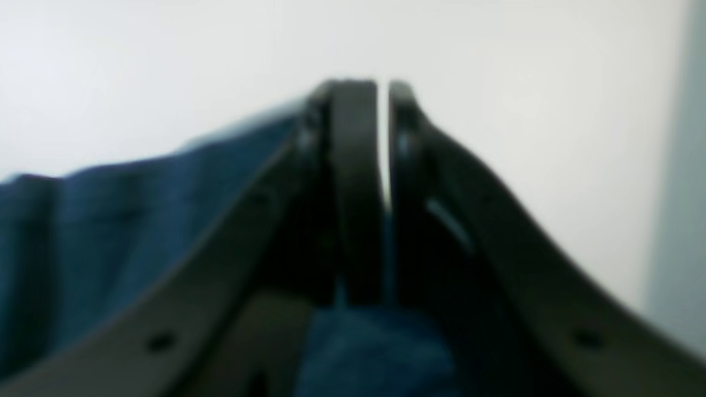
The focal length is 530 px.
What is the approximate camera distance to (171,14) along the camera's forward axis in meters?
0.21

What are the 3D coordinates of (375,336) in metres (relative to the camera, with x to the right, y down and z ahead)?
(0.008, 0.047, 0.185)

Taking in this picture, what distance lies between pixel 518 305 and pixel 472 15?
18.5cm

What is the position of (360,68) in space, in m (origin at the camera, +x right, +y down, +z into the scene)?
(0.003, -0.053, 0.212)

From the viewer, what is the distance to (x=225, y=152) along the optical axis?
197mm

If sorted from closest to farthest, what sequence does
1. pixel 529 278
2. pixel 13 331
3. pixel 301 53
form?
pixel 529 278 < pixel 13 331 < pixel 301 53

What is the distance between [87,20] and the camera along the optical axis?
205 millimetres

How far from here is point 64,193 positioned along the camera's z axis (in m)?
0.19

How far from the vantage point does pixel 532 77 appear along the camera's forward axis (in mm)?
218

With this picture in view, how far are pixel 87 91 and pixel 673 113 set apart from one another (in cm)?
23.8

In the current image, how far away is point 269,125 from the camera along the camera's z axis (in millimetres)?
203

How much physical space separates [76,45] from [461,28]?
0.500 ft

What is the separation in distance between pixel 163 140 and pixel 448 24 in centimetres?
12.4

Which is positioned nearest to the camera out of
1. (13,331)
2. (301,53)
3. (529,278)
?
(529,278)

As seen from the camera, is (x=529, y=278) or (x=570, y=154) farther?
(x=570, y=154)

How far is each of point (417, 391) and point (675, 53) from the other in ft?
0.60

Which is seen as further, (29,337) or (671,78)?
(671,78)

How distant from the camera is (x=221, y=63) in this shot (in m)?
0.21

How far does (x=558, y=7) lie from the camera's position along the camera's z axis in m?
0.23

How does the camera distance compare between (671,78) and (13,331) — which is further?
(671,78)

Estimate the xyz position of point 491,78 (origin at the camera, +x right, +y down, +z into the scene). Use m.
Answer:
(0.058, -0.050, 0.216)

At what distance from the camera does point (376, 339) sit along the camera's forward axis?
0.18m
